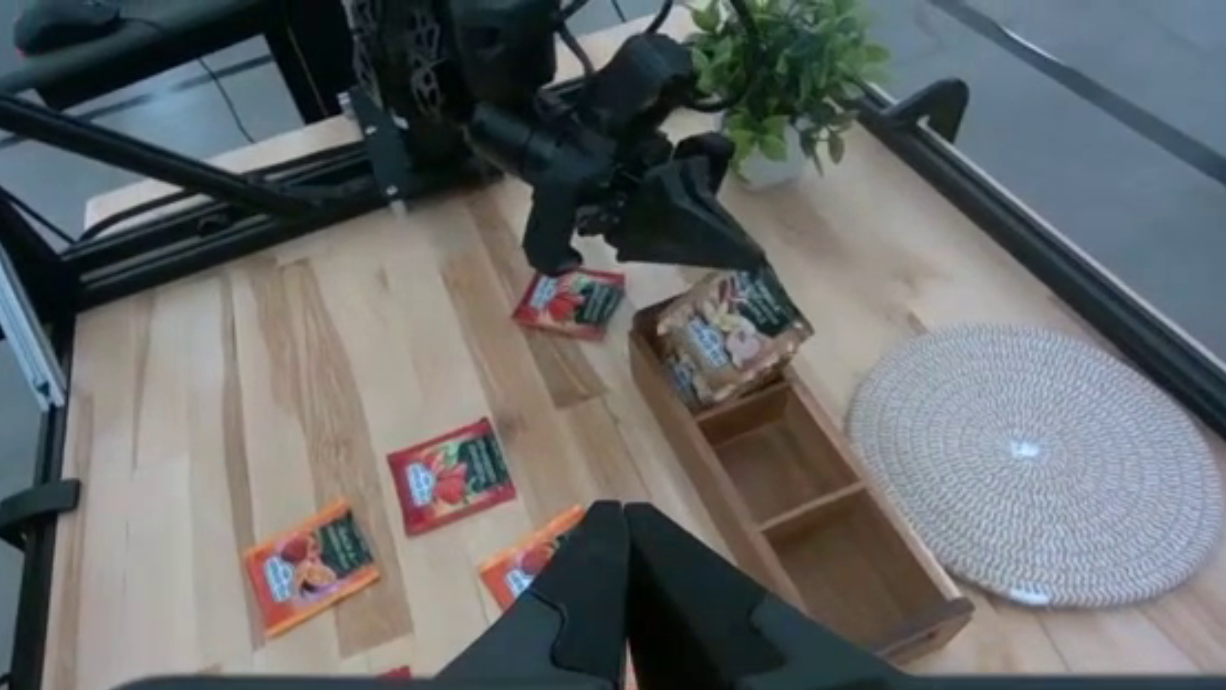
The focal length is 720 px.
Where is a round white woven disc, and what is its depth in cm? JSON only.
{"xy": [1041, 463], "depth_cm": 42.1}
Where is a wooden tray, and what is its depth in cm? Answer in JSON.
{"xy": [819, 538], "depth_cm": 41.0}
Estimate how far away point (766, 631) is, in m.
0.066
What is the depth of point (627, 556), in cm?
8.6
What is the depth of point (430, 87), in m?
0.462
